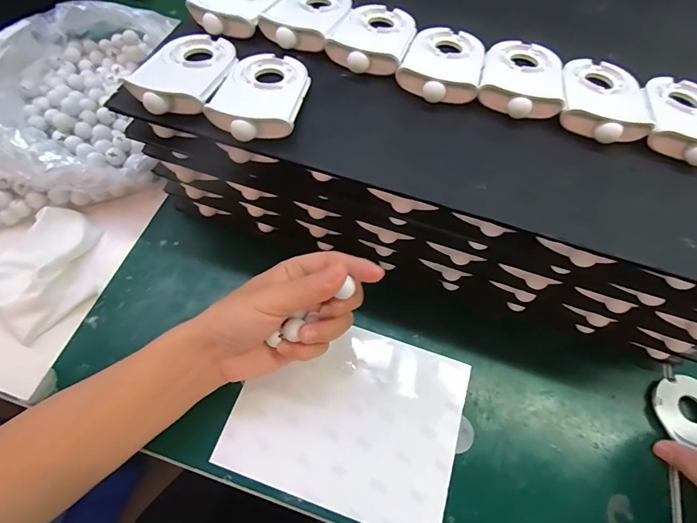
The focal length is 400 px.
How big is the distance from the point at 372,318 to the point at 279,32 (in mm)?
241

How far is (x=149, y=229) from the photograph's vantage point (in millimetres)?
384

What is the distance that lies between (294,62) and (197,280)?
0.677 ft

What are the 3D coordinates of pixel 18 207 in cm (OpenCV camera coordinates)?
(-30.3, -5.0, 36.4)

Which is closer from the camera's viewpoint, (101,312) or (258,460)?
(258,460)

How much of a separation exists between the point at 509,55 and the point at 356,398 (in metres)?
0.295

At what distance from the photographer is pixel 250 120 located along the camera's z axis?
25.3 centimetres

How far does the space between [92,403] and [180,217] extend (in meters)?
0.189

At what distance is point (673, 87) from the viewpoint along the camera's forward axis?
0.297m

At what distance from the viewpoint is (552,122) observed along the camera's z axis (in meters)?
0.281

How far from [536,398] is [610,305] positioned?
93 millimetres

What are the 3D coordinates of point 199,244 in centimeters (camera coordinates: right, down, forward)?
(-14.4, -1.6, 38.4)

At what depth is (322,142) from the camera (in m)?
0.268

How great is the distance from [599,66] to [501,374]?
25.5cm

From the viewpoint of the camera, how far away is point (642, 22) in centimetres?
35.2

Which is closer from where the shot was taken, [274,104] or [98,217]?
[274,104]

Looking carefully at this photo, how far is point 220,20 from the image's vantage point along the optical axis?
30.9 cm

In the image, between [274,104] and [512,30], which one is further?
[512,30]

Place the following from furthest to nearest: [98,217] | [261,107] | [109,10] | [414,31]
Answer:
[109,10], [98,217], [414,31], [261,107]

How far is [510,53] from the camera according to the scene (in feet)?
1.013

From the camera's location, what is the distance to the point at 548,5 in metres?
0.363

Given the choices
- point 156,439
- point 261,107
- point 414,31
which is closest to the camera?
point 261,107

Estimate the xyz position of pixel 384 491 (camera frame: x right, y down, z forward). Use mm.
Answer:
(26, 167, 287)
